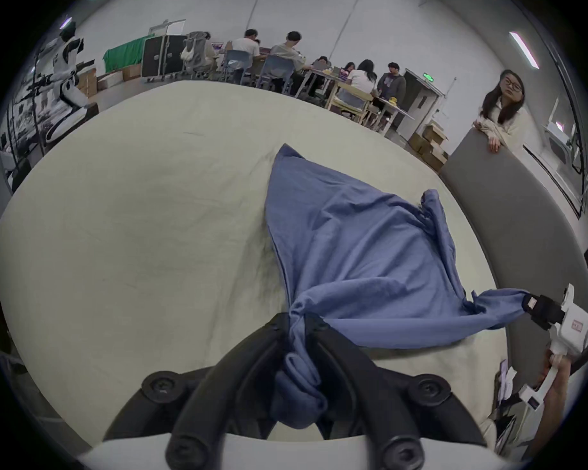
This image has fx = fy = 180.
What's the distance to pixel <418, 139> from the camera position?
1: 1.33 m
2: 2.35 m
3: 4.12 m

3

what is distance between pixel <426, 105> and pixel <194, 279>
1: 7.23 m
2: 15.10 m

1

Depth check: is pixel <194, 279> in front of pixel <187, 182> from the camera's point of view?
1: No
2: Yes

2

Find the distance between pixel <352, 201> and the camera.
1: 0.19 m
2: 0.35 m

2

Find which of pixel <426, 105> and pixel <320, 280> lies farther from the camera.
1: pixel <426, 105>
2: pixel <320, 280>

1

What's the distance between pixel <187, 182> and pixel <418, 139>?
1: 2.89 m
2: 6.16 m

2

